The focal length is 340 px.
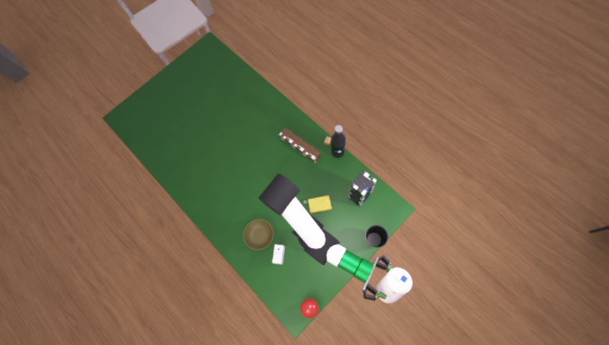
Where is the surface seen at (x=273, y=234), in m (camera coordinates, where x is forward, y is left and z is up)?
(1.395, 0.128, -0.254)

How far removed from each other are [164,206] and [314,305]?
1.610m

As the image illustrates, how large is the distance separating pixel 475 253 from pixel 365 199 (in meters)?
1.217

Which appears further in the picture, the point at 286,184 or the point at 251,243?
the point at 251,243

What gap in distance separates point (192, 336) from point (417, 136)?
2038 millimetres

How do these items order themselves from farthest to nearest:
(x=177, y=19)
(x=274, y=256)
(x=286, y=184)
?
(x=177, y=19) → (x=274, y=256) → (x=286, y=184)

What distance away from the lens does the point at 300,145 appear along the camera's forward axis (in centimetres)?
150.9

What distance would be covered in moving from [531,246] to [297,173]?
170.0 centimetres

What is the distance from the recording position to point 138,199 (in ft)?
8.210

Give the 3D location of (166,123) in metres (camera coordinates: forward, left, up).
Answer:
(1.643, 0.663, 0.237)

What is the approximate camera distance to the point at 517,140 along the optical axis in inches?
95.39

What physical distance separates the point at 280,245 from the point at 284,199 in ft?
1.634

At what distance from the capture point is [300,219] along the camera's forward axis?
96.6cm

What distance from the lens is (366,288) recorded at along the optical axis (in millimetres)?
1015

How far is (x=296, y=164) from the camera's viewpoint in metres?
1.522

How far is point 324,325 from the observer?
6.984 ft

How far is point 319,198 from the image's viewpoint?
1.429 meters

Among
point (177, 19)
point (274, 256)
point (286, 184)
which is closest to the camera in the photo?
point (286, 184)

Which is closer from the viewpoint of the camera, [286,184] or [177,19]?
[286,184]

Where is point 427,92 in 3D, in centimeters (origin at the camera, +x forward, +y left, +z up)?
(260.4, -94.1, 61.2)

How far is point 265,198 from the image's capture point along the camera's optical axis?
0.908m

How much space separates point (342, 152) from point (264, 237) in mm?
488

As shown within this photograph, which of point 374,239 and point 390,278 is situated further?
point 374,239
